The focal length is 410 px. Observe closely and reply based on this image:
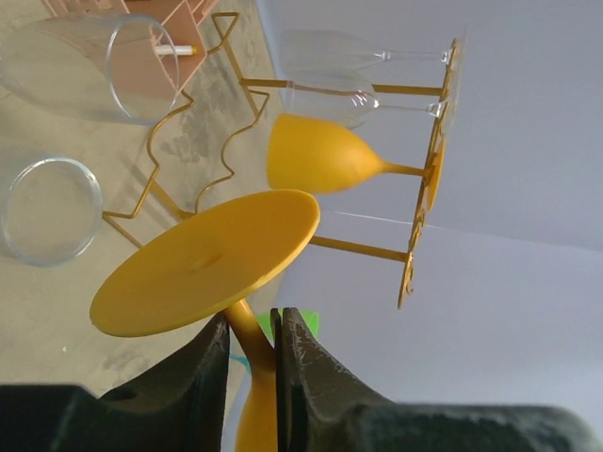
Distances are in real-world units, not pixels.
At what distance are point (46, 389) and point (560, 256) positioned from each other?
113.7cm

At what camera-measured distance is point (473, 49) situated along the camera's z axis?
68.0 cm

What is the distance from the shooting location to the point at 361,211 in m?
1.166

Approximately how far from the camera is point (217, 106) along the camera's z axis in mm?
626

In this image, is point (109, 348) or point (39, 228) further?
point (109, 348)

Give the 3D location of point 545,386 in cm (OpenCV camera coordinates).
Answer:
(49.2, 32.4, 83.8)

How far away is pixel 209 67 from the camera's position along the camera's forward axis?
592 millimetres

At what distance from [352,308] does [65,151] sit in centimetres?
77.1

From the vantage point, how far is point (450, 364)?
0.881 m

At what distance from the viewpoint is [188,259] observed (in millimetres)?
115

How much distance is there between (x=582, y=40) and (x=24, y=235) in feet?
2.455

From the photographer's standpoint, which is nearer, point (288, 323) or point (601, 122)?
point (288, 323)

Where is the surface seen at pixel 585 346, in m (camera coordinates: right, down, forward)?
(0.586, 0.249, 0.865)

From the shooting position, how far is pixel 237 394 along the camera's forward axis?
864mm

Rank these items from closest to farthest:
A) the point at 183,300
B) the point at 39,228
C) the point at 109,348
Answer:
the point at 183,300 → the point at 39,228 → the point at 109,348

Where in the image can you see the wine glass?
[202, 264]

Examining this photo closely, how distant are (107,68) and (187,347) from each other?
0.142 m

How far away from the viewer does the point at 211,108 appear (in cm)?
61.3
